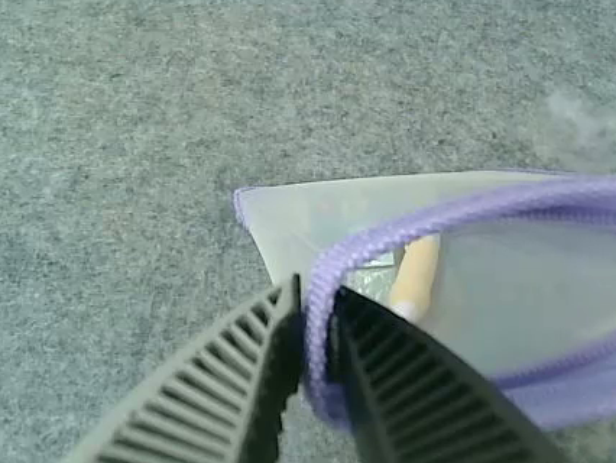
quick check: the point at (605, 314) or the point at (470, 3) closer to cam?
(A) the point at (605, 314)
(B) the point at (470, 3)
(A)

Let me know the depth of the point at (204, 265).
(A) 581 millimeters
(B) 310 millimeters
(B)

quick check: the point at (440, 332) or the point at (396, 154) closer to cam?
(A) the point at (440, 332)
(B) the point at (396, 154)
(A)

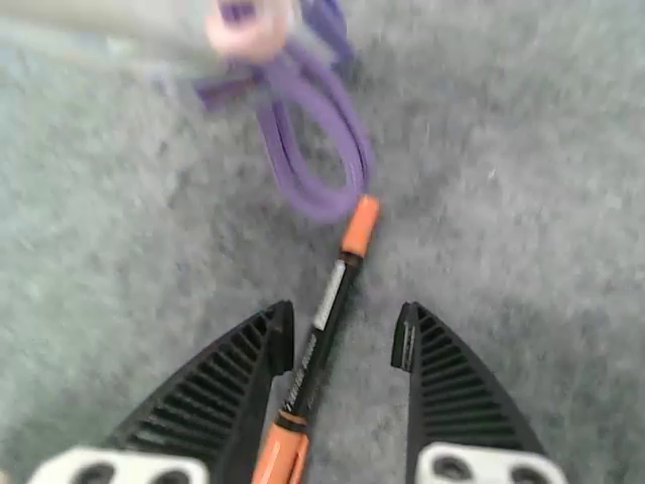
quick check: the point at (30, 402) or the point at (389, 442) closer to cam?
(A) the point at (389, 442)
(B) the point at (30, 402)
(A)

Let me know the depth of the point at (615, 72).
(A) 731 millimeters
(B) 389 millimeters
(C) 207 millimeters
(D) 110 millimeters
(C)

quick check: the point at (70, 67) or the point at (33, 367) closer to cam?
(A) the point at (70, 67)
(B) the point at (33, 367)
(B)

